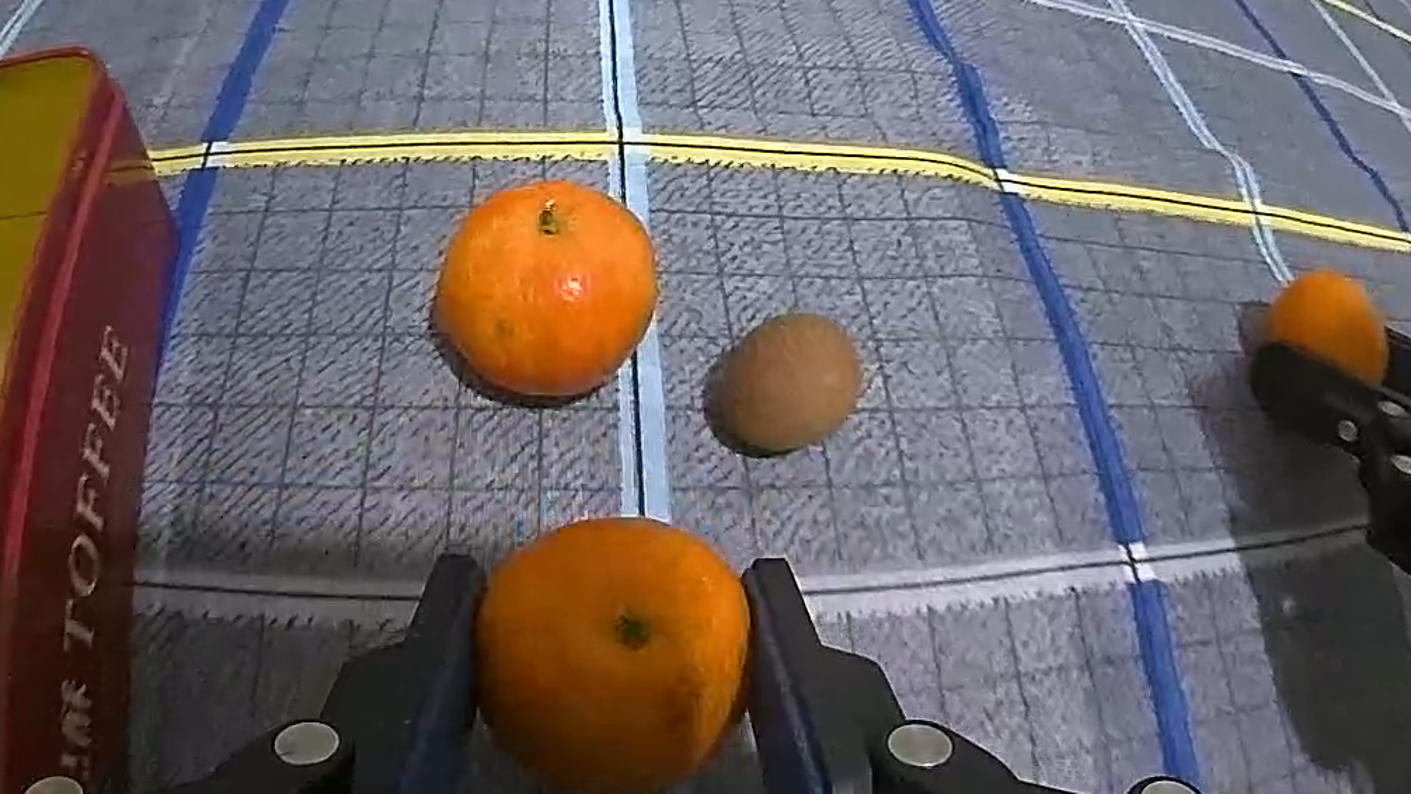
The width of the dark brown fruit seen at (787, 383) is 3 cm.
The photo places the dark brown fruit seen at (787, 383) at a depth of 15 cm.
